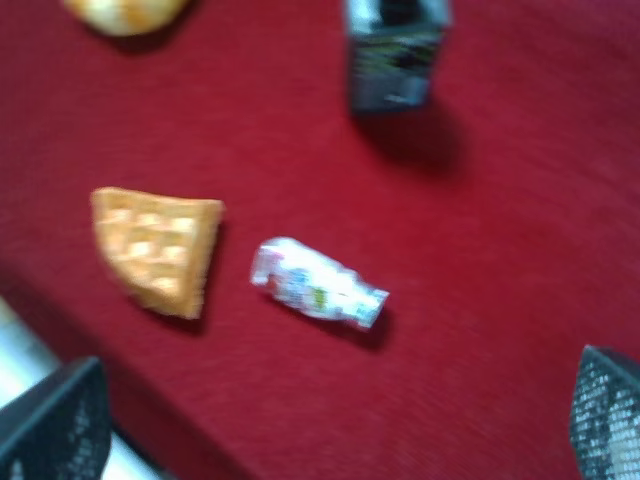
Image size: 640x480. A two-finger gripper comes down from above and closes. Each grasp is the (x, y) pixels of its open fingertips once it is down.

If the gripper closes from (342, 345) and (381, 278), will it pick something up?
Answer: Yes

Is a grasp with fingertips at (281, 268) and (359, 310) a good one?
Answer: No

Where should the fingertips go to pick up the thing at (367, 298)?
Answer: [[298, 328], [340, 251]]

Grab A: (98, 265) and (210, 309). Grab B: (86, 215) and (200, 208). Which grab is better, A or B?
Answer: A

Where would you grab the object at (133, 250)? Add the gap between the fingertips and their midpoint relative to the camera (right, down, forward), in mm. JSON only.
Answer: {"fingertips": [[98, 246], [218, 263]], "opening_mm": 88, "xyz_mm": [-117, 10, 434]}

